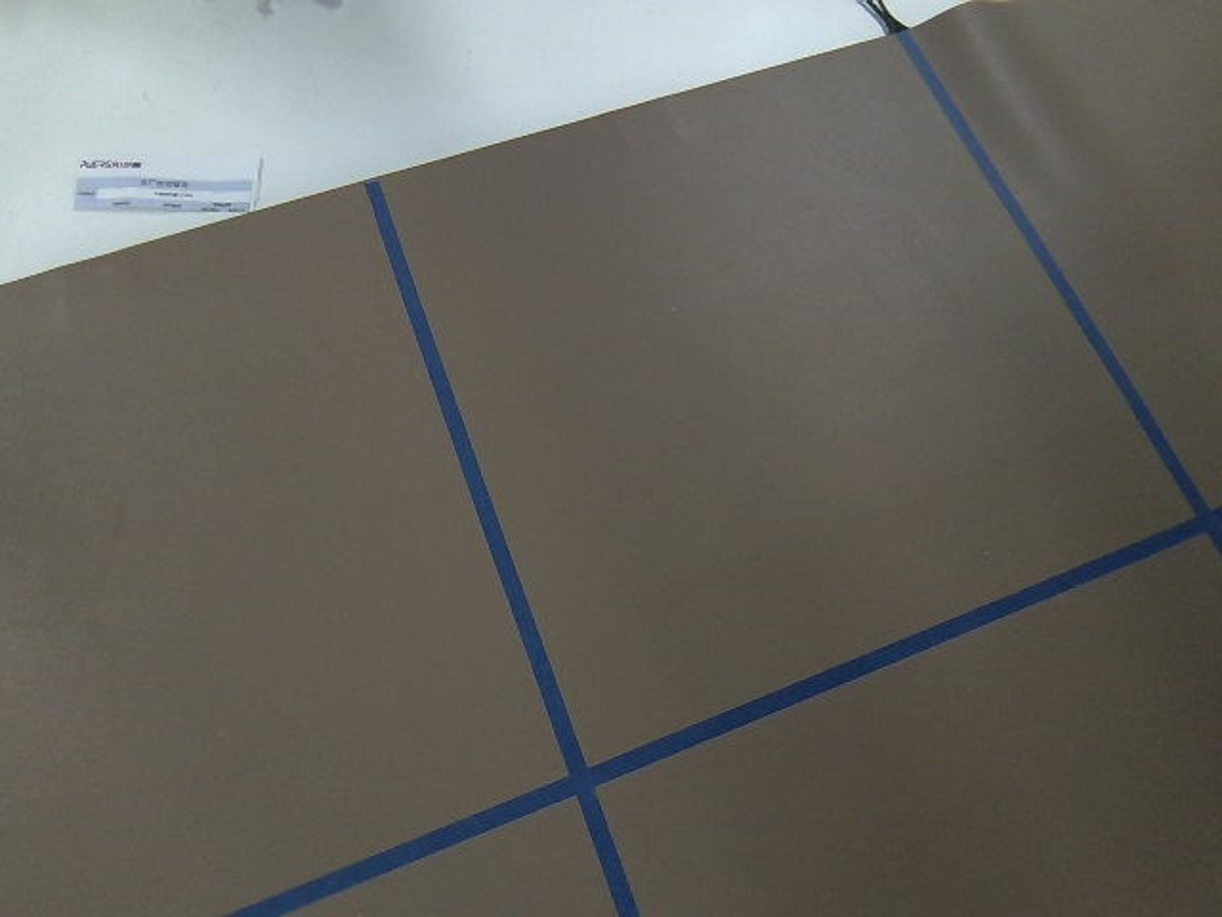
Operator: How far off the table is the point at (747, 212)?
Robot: 0.0 inches
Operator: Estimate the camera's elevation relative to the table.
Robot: 19.6 inches
